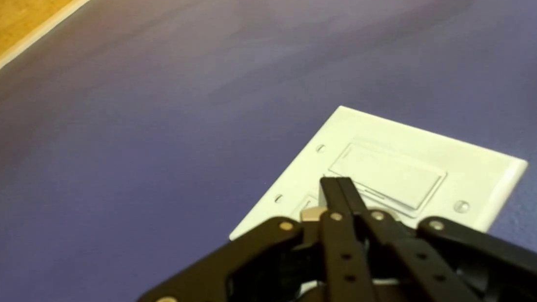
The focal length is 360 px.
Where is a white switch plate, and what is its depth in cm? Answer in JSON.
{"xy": [423, 174], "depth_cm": 20.4}
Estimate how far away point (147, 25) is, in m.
0.61
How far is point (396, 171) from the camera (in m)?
0.21
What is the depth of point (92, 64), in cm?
60.5
